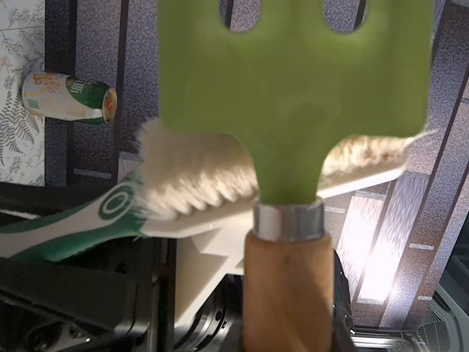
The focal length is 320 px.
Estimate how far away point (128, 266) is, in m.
0.150
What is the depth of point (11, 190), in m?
0.137
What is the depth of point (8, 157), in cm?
46.6
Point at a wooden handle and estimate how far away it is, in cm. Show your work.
Location: (288, 272)
Edge pixels: (242, 335), (331, 337)
Apparent size = sqrt((331 - 242)^2 + (337 - 335)^2) = 89 px
Real size: about 2.1 cm
Depth = focal length * real size / apparent size = 320 * 2.1 / 89 = 7.6 cm
